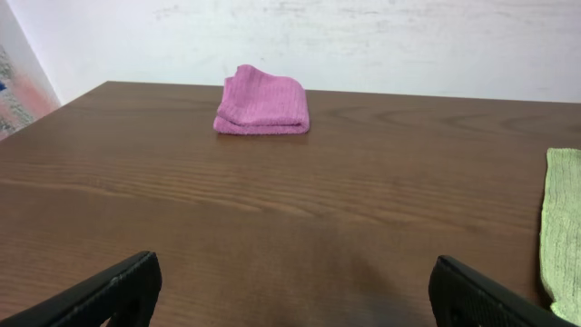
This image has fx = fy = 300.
Prompt: I'm curious how wide the cloth at (263, 105) is. (in centimeters) No need to be exact. Answer in JSON.
Response: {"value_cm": 14}

Prompt: Give me the depth of the cloth at (263, 105). (in centimeters) No need to be exact. Answer in JSON.
Response: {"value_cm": 49}

